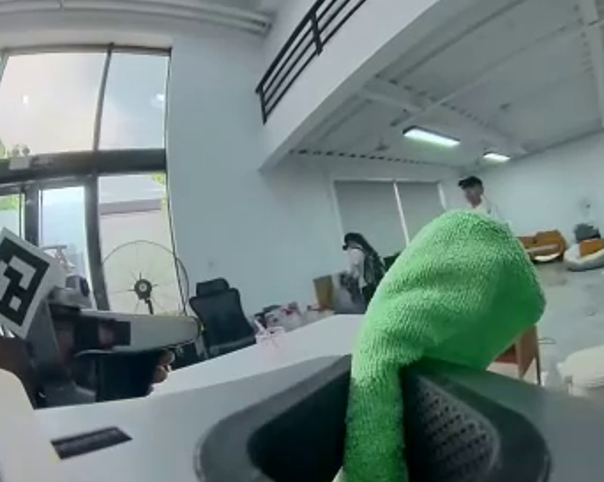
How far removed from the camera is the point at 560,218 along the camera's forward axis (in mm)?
3615

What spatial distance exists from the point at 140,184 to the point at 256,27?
2.91 metres

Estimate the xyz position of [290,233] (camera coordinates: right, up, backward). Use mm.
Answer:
(-167, 99, -3871)

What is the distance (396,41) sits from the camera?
1.45 m

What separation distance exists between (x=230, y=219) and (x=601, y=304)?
4.62 metres

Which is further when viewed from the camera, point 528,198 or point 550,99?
point 528,198

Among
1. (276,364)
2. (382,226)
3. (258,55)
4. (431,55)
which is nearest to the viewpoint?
(276,364)

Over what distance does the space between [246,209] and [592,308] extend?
441.9 centimetres

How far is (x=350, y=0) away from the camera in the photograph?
74.67 inches

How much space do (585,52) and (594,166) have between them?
9.699ft

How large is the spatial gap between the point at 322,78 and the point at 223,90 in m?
2.05

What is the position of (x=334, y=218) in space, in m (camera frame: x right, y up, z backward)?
(0.513, 0.367, -4.253)

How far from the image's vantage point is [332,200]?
13.977ft

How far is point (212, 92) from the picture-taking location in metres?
3.50

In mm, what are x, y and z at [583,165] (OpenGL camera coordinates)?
(5184, 1413, -3083)

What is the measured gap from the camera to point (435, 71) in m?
2.11

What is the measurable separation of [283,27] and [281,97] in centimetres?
123.4

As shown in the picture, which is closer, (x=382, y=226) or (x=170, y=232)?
(x=170, y=232)

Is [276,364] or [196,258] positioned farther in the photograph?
[196,258]

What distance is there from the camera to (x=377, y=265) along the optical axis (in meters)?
3.13

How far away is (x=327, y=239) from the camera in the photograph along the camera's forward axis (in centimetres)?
413.8

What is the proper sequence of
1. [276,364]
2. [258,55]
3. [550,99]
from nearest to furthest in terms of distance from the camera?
[276,364] → [550,99] → [258,55]

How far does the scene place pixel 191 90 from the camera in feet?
11.08
